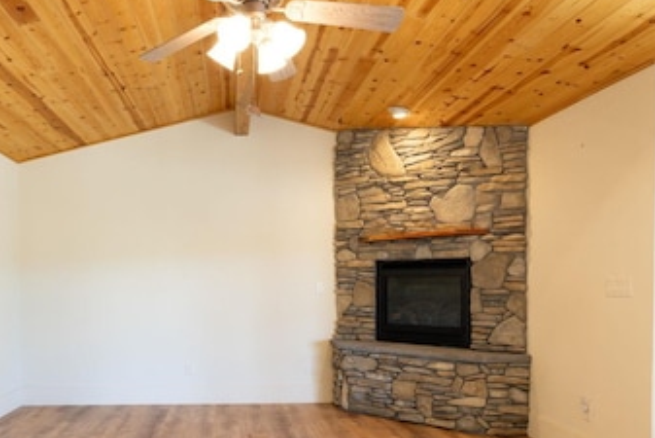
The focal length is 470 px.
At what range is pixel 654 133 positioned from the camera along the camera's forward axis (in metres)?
3.15

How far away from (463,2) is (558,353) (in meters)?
2.53

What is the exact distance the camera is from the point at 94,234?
4.36m

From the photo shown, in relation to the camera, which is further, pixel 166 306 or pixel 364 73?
pixel 166 306

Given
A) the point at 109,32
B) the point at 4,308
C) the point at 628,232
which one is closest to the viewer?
the point at 109,32

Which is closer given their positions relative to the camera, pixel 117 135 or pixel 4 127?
pixel 4 127

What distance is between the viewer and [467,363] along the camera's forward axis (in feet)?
12.8

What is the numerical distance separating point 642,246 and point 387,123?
2251 mm

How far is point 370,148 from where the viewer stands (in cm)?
473

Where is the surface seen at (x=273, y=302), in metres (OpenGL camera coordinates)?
(-0.58, -0.86, -4.57)

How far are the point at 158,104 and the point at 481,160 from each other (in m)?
2.81

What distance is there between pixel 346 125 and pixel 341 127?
0.25ft

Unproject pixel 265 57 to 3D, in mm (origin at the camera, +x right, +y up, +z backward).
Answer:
(-320, 725, -2284)

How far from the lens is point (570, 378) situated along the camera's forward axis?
3.56 meters

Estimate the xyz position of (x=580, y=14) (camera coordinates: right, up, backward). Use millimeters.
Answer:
(1165, 942, -2710)

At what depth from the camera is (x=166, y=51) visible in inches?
86.4

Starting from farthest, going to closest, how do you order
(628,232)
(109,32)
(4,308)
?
(4,308)
(628,232)
(109,32)

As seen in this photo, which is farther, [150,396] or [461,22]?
[150,396]

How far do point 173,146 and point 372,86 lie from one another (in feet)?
6.73

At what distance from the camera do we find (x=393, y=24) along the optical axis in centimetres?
208

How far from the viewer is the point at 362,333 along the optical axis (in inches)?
180

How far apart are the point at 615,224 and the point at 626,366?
2.92 ft

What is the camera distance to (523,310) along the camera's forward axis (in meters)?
4.12
